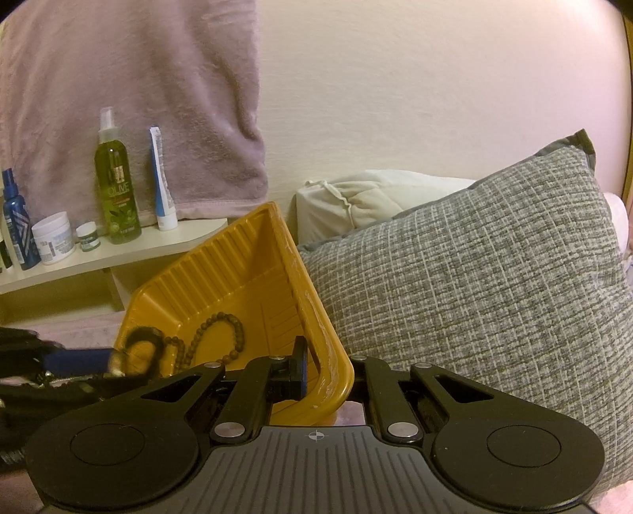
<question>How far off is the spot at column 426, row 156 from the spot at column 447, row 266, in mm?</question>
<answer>353</answer>
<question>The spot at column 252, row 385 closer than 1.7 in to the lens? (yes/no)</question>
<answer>No</answer>
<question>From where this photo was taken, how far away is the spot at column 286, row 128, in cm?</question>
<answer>41.0</answer>
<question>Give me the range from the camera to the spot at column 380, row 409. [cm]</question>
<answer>6.3</answer>
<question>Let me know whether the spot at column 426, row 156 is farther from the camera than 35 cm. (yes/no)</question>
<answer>Yes</answer>
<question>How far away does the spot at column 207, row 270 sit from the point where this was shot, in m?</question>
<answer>0.323</answer>
